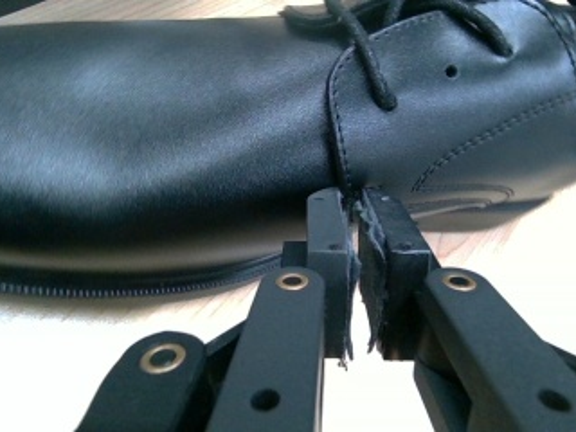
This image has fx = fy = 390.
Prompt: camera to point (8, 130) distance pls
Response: 0.113 metres

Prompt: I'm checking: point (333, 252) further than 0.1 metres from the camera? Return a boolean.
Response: false

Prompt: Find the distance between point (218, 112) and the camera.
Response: 0.122 metres

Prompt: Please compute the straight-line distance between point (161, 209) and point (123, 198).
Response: 0.011 metres

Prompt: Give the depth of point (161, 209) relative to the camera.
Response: 0.119 metres

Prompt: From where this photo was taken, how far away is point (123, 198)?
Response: 0.116 metres

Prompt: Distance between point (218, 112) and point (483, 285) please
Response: 0.090 metres

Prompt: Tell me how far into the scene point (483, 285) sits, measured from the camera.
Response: 0.071 metres

